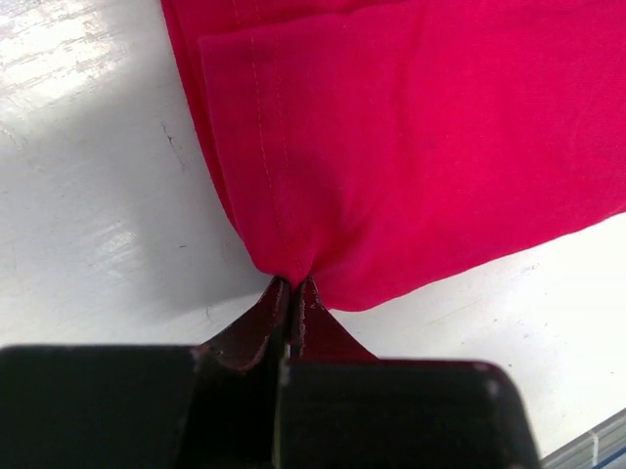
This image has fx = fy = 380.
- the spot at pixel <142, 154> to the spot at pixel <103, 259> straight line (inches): 1.5
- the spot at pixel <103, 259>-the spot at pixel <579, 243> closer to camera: spot at pixel <103, 259>
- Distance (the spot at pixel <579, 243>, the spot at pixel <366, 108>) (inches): 6.1
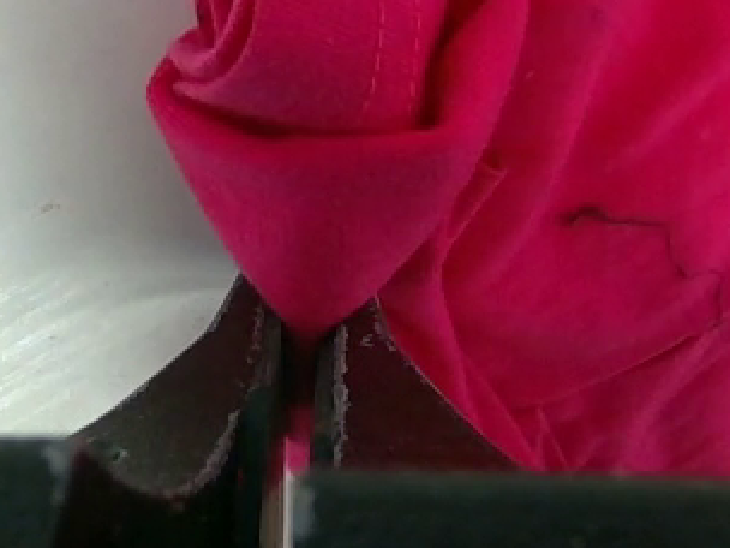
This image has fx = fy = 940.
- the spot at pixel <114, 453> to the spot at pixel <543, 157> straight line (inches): 3.7
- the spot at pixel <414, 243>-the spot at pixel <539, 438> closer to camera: spot at pixel <414, 243>
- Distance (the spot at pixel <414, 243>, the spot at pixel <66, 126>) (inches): 2.0
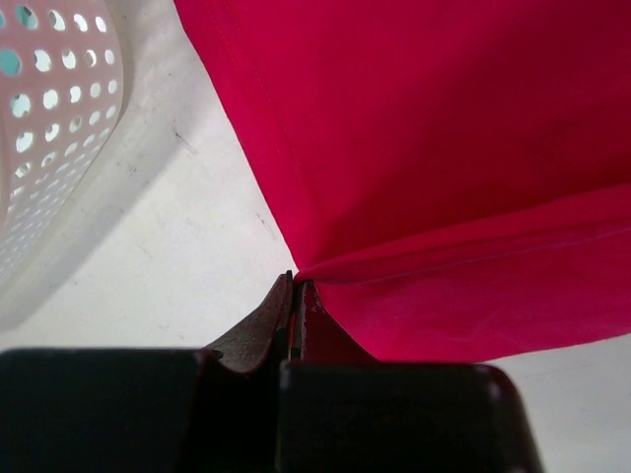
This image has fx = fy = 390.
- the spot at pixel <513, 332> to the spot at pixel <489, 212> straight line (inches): 2.4
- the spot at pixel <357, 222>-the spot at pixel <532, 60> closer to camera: spot at pixel <532, 60>
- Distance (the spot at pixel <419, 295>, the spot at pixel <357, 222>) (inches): 1.8
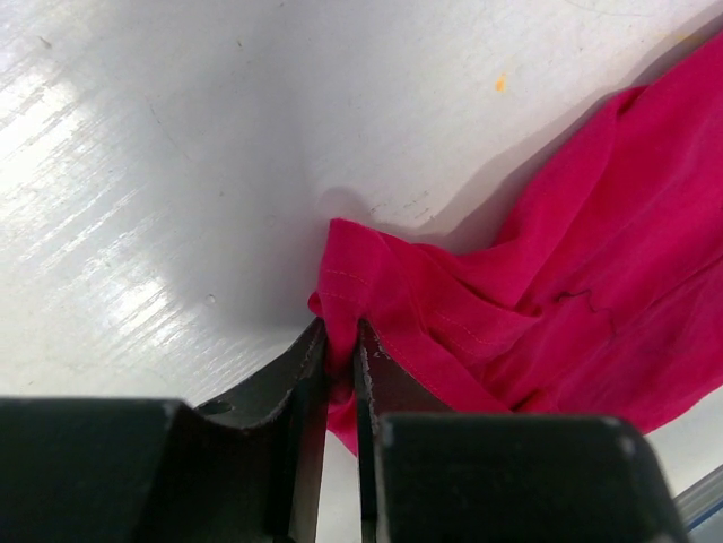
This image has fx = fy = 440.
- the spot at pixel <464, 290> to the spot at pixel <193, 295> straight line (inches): 3.5
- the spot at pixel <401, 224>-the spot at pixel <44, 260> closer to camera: spot at pixel <44, 260>
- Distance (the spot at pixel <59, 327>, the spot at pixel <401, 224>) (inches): 4.1
